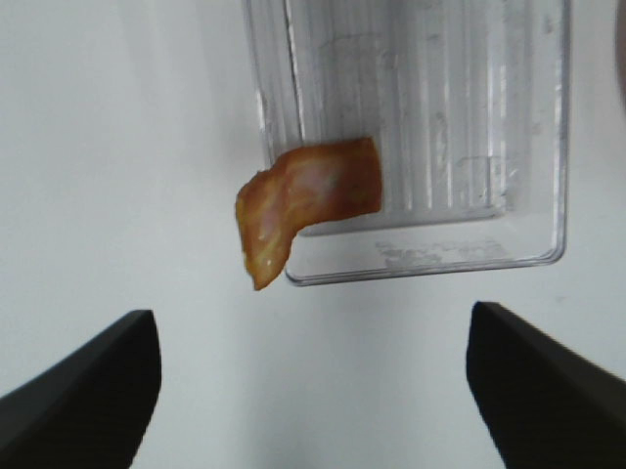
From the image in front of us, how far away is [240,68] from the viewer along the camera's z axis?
247mm

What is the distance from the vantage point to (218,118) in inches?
9.96

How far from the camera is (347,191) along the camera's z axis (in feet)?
0.851

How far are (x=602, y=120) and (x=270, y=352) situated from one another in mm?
226

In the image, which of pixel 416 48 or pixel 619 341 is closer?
pixel 416 48

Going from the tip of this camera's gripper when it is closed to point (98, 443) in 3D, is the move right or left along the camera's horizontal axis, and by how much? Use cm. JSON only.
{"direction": "left", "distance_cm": 3.9}

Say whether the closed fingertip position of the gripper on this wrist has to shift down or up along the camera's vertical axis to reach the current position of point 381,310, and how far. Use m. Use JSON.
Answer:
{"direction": "down", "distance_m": 0.026}

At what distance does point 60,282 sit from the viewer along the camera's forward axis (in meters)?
0.274

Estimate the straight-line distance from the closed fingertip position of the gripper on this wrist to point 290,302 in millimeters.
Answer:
164

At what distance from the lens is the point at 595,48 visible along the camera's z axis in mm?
251

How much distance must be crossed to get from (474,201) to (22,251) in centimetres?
25.2

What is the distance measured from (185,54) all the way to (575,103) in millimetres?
205

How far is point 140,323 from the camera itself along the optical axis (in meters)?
0.107

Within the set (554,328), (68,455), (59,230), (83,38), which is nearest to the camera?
(68,455)

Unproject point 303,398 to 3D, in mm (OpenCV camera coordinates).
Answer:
(-5, 115, 301)

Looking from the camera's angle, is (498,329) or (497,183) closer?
(498,329)

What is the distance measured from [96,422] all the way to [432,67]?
0.727ft

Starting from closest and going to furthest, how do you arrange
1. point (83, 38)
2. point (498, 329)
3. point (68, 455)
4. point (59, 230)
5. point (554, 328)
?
point (68, 455)
point (498, 329)
point (83, 38)
point (59, 230)
point (554, 328)

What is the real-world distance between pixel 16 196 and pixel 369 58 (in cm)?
20.0

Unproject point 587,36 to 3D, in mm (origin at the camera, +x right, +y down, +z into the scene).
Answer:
(141, -90, 249)

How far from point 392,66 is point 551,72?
83 millimetres

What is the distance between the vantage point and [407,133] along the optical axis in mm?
258

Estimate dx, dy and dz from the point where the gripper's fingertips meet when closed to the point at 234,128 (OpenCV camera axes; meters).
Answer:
(-0.041, -0.076, 0.134)

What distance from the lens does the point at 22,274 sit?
272 millimetres

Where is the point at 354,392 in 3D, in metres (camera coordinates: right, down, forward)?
(0.027, 0.112, 0.302)

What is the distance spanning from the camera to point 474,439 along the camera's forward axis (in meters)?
0.315

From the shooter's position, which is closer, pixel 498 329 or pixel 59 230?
pixel 498 329
